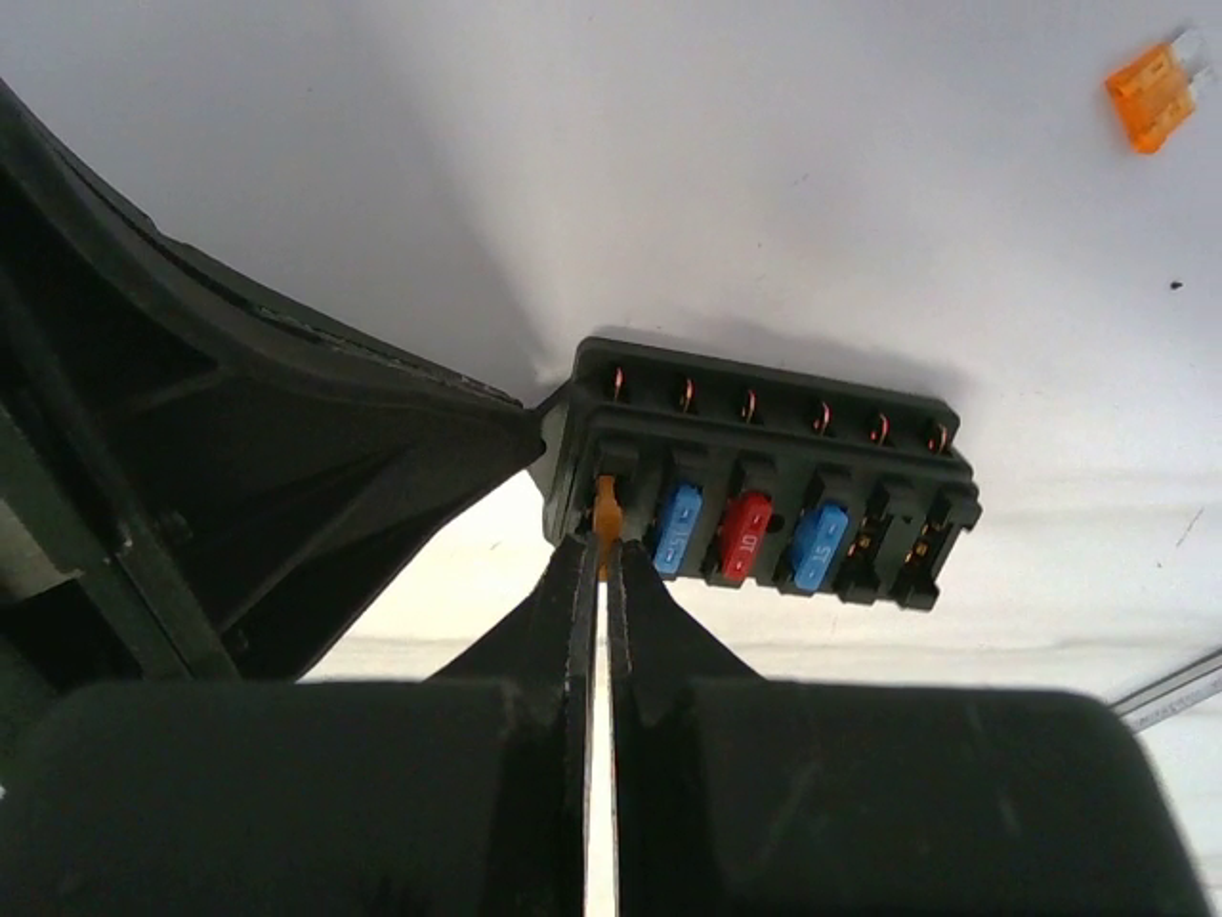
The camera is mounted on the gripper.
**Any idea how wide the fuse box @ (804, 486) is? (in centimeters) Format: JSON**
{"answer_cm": 5}

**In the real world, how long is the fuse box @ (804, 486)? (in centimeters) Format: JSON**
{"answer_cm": 10}

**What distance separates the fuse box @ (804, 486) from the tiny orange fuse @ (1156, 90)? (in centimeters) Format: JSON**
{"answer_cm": 11}

